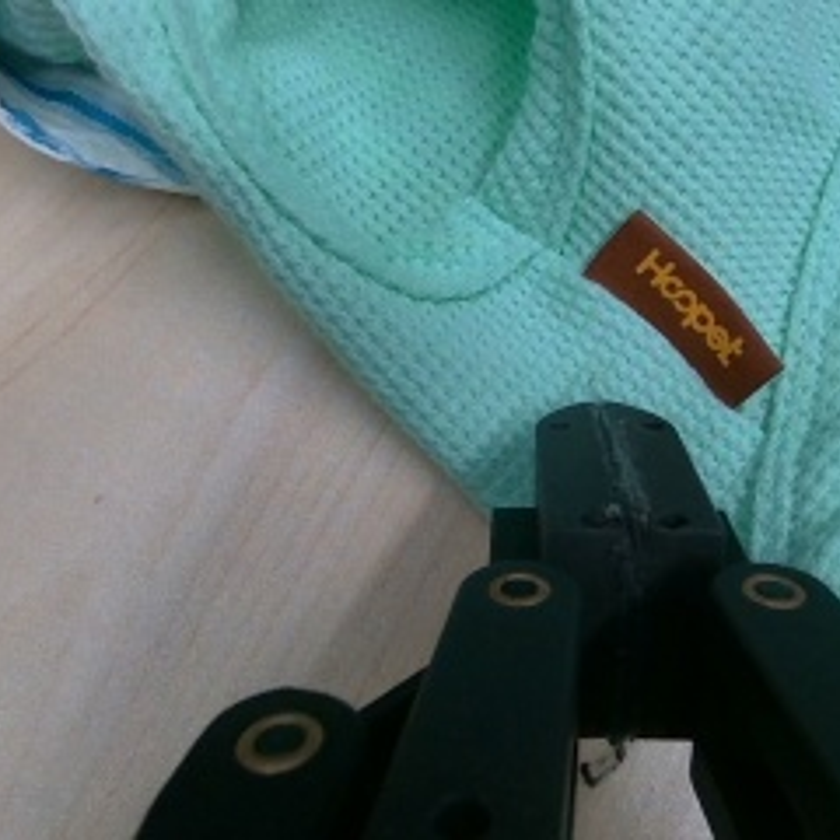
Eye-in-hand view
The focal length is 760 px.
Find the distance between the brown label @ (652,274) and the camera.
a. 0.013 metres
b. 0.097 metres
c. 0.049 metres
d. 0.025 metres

b

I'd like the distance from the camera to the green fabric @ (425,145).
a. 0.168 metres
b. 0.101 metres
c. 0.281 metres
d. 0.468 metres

b

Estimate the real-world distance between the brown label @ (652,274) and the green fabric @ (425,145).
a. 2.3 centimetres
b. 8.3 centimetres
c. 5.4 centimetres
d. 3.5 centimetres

d

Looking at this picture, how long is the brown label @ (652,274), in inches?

1.1 inches.

